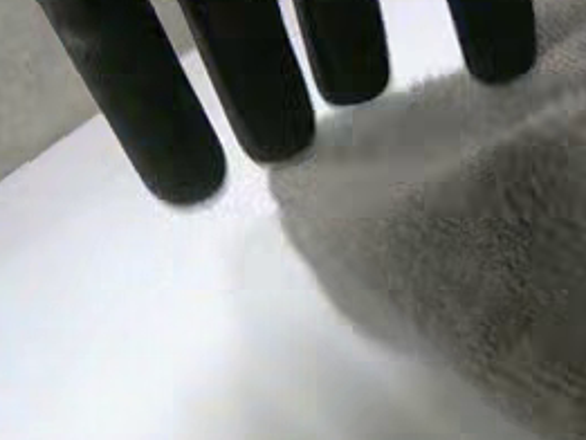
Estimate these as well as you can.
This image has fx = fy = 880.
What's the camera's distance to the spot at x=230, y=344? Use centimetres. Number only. 30.3
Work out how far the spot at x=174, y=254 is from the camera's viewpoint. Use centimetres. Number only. 39.3
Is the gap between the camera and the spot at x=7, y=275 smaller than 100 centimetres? yep
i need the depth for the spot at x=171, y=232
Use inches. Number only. 16.4
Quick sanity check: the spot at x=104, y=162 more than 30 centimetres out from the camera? yep
